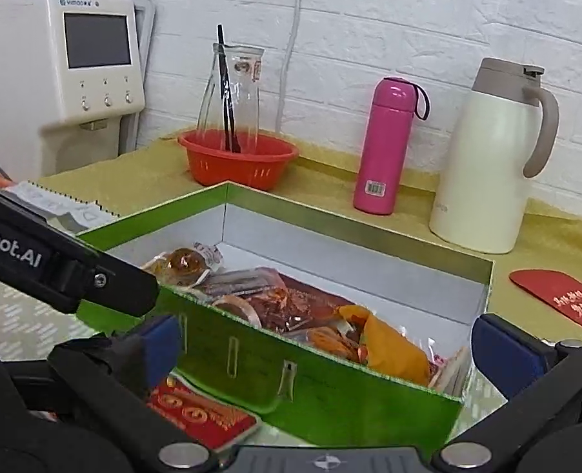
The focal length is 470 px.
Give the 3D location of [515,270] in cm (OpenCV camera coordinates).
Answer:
(28.5, 4.8, 56.8)

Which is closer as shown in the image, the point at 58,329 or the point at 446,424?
the point at 446,424

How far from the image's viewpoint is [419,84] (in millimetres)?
697

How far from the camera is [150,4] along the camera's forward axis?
2.650ft

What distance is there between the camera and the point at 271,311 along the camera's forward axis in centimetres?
37.5

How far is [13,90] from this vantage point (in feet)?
2.328

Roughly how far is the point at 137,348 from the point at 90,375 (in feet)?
0.075

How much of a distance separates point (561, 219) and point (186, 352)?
60.1 cm

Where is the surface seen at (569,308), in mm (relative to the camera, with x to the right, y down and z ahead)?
(308, 87, 471)

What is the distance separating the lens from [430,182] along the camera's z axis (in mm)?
720

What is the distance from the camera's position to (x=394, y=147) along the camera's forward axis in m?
0.673

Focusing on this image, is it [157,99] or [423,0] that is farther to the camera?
[157,99]

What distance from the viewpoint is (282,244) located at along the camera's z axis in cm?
48.2

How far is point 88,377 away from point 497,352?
0.096 meters

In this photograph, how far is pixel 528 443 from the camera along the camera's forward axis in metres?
0.059

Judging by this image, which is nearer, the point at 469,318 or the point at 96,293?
the point at 96,293

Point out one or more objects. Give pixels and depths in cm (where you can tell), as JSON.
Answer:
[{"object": "red packet", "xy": [205, 412], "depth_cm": 26.4}, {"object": "water dispenser", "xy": [56, 80]}]

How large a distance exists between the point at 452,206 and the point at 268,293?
1.136 feet
